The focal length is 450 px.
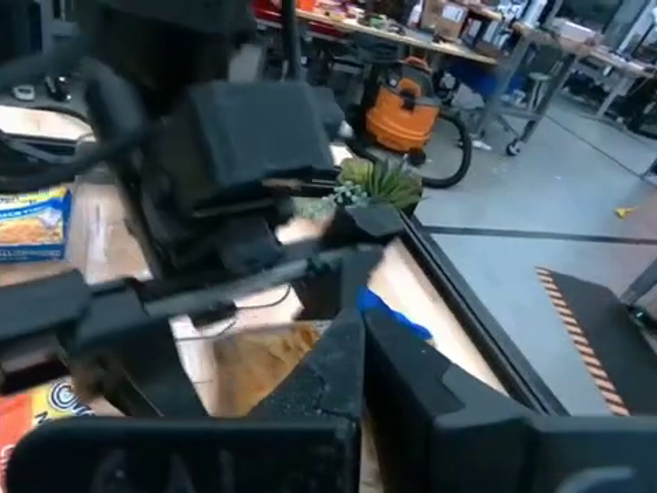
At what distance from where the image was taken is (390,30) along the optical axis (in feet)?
9.689

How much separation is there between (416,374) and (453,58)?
4.015m

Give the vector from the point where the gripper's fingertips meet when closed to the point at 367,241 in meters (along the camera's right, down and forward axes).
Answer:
(0.012, -0.021, 0.106)

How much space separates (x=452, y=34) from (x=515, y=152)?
121.2 centimetres

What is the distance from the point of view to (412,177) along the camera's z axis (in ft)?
1.964

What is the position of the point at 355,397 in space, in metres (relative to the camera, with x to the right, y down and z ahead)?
(0.004, 0.022, 0.064)

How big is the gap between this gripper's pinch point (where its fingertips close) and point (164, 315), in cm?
7.9

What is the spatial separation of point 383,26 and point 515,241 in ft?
5.417

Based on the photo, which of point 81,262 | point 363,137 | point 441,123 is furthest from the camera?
point 441,123

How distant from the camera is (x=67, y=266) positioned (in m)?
0.428

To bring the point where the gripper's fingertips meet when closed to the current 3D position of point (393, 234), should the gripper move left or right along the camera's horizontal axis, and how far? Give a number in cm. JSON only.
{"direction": "right", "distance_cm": 2.5}

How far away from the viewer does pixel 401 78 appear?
286.6cm

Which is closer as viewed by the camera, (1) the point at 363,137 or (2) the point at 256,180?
(2) the point at 256,180

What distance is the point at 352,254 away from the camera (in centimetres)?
20.4

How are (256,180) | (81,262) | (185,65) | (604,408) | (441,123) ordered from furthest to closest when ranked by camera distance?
(441,123) > (604,408) > (81,262) > (185,65) > (256,180)

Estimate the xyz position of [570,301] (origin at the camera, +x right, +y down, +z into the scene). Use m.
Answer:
(1.254, 0.288, 2.335)

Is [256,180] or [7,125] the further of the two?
[7,125]

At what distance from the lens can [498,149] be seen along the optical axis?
12.763 feet

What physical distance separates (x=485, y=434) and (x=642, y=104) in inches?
264.60

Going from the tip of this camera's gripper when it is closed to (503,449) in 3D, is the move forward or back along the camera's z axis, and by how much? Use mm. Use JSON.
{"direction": "back", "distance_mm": 68}

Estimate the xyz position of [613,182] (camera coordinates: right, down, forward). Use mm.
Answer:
(2650, -592, 4183)

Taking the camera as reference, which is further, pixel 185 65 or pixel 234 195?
pixel 185 65

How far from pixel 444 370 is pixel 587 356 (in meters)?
2.304

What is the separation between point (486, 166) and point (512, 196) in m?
0.419

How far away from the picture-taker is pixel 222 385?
37.4 centimetres

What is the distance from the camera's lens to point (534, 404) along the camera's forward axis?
45.8 cm

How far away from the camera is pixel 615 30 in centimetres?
471.9
